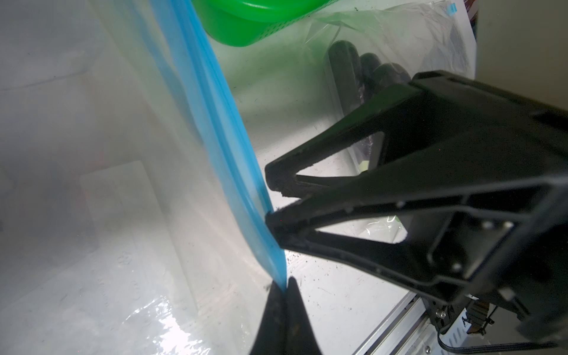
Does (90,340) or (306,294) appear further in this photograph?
(306,294)

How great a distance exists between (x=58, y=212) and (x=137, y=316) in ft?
0.323

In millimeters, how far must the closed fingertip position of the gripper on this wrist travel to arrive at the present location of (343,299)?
189

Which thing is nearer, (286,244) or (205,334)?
(286,244)

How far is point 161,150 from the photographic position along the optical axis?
17.7 cm

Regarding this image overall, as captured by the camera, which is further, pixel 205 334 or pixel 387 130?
pixel 205 334

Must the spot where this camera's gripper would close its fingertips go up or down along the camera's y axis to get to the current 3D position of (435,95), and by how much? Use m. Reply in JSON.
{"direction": "up", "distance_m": 0.080}

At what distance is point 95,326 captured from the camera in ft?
0.510

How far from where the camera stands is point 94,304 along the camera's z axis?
156 millimetres

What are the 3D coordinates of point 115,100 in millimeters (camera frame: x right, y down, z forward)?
(-140, -57, 166)

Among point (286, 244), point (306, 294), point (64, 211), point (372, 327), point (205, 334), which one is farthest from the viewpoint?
point (372, 327)

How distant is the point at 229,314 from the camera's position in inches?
7.58

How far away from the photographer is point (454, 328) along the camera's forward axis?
30.4 centimetres

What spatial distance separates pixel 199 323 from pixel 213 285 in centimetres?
3.2

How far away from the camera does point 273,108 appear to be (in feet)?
0.717

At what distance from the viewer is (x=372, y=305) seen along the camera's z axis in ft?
0.848

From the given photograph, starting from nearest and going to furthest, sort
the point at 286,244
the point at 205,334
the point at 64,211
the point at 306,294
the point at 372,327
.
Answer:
the point at 286,244
the point at 64,211
the point at 205,334
the point at 306,294
the point at 372,327

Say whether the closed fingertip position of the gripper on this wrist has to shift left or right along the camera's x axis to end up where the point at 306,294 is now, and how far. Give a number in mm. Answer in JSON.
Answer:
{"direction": "right", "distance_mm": 26}

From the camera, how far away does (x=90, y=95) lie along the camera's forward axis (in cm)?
16.0

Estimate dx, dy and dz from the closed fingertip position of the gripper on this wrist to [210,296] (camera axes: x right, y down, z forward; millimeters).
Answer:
(-68, 58, 92)

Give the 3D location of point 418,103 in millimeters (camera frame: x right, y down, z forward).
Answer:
(56, -27, 82)

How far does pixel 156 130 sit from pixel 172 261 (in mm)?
110

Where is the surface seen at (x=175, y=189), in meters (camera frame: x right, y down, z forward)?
(-0.096, 0.013, 0.180)

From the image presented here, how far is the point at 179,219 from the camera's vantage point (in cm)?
18.0

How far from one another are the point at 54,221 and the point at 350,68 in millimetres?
280

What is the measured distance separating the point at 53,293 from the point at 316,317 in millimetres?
234

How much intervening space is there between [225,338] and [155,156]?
17.2cm
